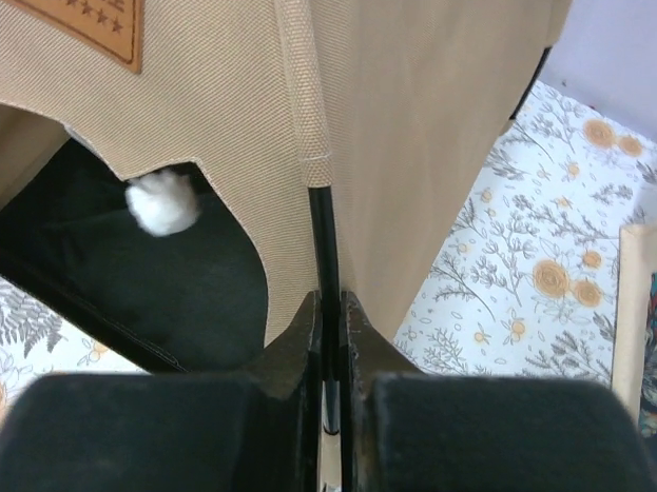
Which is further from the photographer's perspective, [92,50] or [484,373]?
[484,373]

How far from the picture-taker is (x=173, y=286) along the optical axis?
375 millimetres

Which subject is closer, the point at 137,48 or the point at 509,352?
the point at 137,48

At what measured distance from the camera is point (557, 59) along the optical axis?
0.48 metres

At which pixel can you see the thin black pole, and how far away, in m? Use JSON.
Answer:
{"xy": [323, 236], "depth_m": 0.123}

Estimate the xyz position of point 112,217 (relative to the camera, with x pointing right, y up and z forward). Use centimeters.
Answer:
(-20.3, 2.7, 38.8)

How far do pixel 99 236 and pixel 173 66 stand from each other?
30.5 cm

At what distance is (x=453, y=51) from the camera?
0.21 m

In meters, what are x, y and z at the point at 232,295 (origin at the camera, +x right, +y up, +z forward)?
(-0.087, -0.045, 0.377)

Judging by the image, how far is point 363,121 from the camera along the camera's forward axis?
5.89 inches

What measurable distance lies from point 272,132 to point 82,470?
0.11 meters

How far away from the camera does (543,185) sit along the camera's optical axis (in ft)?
1.48

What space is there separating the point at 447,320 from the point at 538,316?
0.309ft

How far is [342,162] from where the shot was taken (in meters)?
0.13

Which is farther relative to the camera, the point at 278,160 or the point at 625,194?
the point at 625,194

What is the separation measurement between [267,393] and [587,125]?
22.27 inches

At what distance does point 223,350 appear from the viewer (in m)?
0.36

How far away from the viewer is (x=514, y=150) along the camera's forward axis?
0.46 metres
